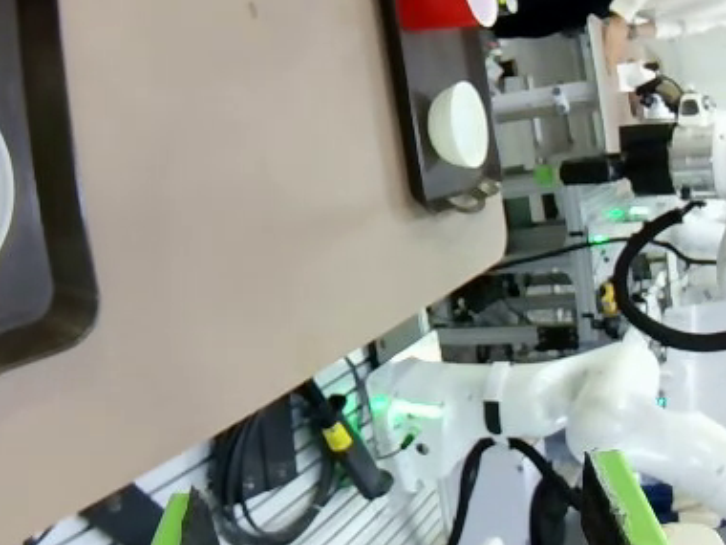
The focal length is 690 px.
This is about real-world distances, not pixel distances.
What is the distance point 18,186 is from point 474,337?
2512 mm

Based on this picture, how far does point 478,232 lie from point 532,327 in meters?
1.684

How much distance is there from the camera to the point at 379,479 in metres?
0.947

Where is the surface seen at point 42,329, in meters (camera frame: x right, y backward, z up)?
(-0.203, -0.408, -0.039)

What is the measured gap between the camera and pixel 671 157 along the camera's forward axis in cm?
71.9

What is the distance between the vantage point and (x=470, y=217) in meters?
1.027

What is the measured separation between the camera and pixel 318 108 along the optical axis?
69.8cm

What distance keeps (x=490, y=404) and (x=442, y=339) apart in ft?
6.135

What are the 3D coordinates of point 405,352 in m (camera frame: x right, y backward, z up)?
(0.069, -1.113, -0.130)

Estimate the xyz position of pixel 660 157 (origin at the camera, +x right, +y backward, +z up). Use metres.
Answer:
(0.337, -0.729, 0.126)

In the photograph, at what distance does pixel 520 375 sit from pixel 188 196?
2.055 feet

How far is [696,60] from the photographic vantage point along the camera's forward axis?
4287 mm

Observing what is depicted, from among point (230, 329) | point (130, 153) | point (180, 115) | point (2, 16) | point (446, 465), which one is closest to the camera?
point (2, 16)

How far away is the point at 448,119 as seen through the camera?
33.44 inches

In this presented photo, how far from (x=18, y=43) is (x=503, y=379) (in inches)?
31.60

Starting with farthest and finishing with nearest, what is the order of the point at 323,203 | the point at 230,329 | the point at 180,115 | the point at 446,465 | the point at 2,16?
the point at 446,465
the point at 323,203
the point at 230,329
the point at 180,115
the point at 2,16

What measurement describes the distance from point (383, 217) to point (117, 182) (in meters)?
0.382

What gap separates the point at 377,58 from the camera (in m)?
0.806

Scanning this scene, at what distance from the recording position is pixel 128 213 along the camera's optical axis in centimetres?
48.6

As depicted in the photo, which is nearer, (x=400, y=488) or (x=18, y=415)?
(x=18, y=415)

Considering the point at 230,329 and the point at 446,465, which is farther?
the point at 446,465

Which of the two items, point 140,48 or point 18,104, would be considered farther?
point 140,48

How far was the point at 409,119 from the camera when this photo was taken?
84.3 cm
